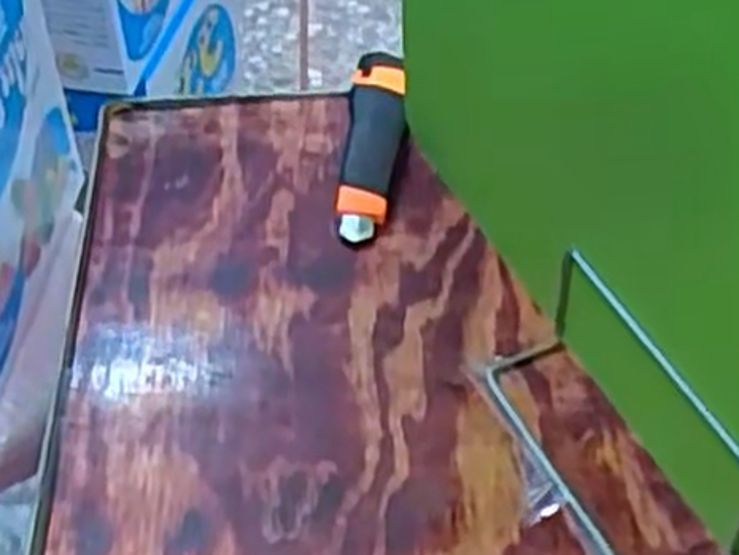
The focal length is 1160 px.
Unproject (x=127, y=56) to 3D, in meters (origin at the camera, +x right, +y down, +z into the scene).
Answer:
(-0.251, -0.228, 1.189)

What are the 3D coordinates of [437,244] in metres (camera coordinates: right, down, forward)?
(0.039, -0.019, 0.688)

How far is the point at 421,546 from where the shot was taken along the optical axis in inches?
21.66

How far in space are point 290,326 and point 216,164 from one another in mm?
151

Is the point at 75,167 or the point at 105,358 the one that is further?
the point at 75,167

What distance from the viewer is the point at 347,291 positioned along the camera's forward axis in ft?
2.156

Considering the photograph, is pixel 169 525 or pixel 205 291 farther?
pixel 205 291

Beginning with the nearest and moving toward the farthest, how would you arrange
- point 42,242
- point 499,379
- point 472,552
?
1. point 472,552
2. point 499,379
3. point 42,242

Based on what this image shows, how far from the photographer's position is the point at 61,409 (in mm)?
601

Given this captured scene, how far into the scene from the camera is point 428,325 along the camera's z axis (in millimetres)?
643

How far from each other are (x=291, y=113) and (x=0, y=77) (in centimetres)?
22.3

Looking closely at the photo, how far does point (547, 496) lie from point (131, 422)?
21.6cm

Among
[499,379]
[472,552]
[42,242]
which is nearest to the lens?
[472,552]

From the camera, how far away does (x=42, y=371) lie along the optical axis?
0.918 meters

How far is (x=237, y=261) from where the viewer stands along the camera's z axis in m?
0.689

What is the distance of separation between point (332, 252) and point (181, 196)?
111mm

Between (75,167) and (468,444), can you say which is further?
(75,167)

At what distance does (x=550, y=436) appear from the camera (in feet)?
1.948

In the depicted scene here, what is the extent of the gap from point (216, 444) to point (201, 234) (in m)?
0.160

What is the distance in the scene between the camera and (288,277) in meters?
0.670

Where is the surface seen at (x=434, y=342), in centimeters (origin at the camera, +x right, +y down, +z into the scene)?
(3.5, 3.6, 63.7)

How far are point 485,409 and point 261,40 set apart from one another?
1.459 meters

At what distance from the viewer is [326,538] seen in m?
0.554
